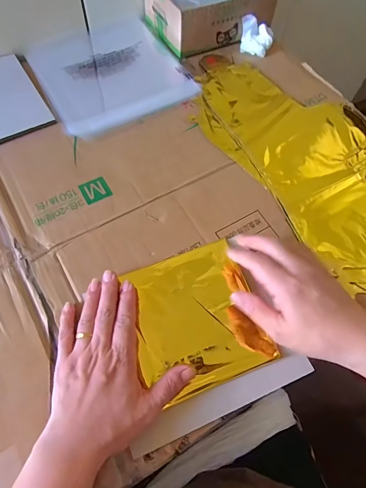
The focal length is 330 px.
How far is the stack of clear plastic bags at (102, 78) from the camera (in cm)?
52.0
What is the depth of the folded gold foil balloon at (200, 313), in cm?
35.0
